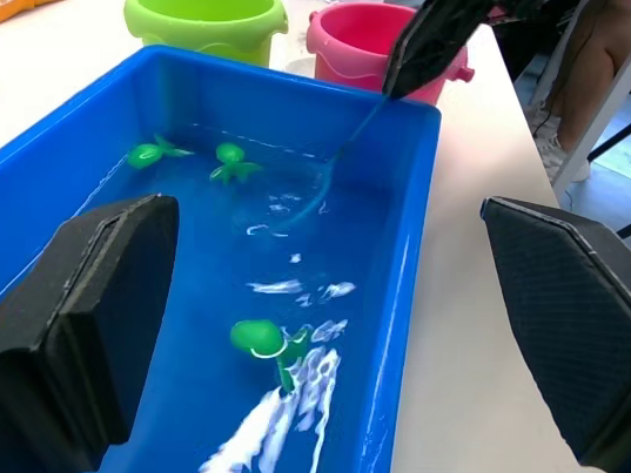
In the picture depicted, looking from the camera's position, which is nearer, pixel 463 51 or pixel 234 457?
pixel 234 457

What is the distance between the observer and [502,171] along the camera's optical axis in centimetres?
38.5

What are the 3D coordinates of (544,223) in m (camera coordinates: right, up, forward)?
(0.039, 0.002, 0.078)

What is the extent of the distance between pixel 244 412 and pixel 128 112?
7.86 inches

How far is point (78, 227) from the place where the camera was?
0.229 ft

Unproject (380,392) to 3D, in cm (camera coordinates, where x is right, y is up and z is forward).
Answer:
(2.1, -5.0, 14.8)

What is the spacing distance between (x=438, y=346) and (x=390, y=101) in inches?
5.44

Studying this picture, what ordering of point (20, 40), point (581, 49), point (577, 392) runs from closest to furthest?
point (577, 392)
point (20, 40)
point (581, 49)

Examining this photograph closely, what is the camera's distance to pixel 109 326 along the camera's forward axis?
6.1 centimetres

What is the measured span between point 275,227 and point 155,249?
201mm

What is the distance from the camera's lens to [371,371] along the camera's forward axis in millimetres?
156

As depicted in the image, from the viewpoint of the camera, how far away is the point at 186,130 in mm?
322

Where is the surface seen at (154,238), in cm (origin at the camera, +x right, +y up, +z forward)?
(-2.8, 0.0, 7.9)

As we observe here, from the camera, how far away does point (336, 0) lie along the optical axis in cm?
41.5

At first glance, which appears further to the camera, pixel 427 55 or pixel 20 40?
pixel 20 40

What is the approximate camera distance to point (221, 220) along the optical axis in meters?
0.283

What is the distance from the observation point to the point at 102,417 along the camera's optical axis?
0.065m

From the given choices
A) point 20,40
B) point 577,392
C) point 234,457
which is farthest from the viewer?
point 20,40

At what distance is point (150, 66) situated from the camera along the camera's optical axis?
29.1 cm

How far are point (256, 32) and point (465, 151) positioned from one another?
202 mm

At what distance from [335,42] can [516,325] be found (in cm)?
25.3

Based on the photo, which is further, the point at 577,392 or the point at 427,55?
the point at 427,55

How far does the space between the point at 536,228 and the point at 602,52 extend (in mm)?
1454
